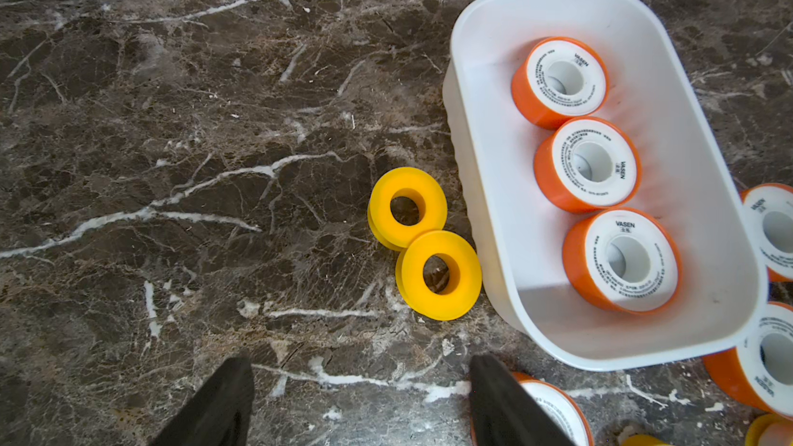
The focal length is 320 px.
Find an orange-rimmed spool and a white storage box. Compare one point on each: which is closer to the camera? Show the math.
Orange-rimmed spool: at (561, 76), depth ≈ 28.0 cm
White storage box: at (686, 194), depth ≈ 23.0 cm
Depths: 23.0 < 28.0
Closer to the camera: white storage box
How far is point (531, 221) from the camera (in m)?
0.261
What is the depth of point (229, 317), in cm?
24.0
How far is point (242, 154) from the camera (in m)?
0.272
